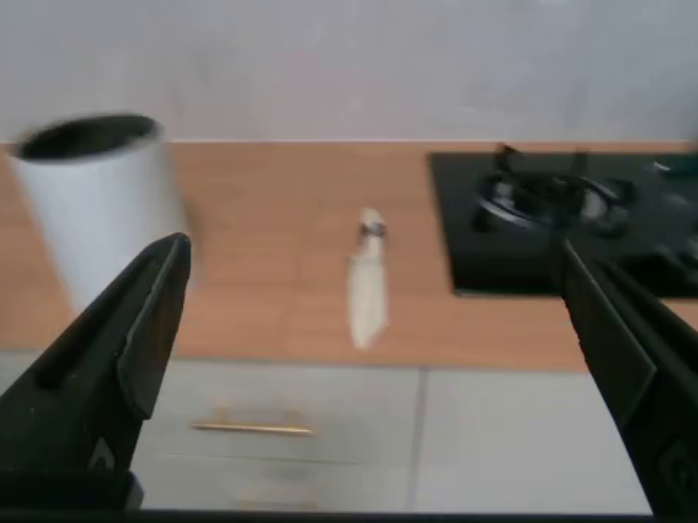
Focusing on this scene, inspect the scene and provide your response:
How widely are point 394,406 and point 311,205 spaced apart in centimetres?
34.0

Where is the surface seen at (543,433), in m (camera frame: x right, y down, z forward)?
(0.236, 0.210, 0.580)

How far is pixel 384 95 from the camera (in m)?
0.923

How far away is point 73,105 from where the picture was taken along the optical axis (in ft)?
3.191

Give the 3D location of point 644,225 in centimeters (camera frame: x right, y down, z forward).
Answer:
(42.3, -5.1, 68.5)

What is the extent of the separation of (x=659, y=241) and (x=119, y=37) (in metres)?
0.973

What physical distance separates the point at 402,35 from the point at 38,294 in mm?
714

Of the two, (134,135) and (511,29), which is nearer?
(134,135)

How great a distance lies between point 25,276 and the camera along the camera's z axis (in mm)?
609

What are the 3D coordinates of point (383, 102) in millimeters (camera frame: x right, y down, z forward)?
(66, -312, 933)

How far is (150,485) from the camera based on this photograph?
715 millimetres

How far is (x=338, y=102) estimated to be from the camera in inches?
36.88

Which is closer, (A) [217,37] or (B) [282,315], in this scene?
(B) [282,315]

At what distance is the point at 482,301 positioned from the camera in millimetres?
558

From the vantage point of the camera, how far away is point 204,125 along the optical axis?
0.983 metres

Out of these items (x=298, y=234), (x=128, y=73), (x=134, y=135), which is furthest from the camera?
(x=128, y=73)

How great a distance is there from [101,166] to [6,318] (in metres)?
0.267

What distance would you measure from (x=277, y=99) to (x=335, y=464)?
67.9 cm

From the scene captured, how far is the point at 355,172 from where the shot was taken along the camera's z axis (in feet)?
2.766

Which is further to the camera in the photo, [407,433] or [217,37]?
[217,37]

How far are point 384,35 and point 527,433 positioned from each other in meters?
0.694

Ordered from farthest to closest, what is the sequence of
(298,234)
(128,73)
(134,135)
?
1. (128,73)
2. (298,234)
3. (134,135)

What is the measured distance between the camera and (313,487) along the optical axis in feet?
2.279
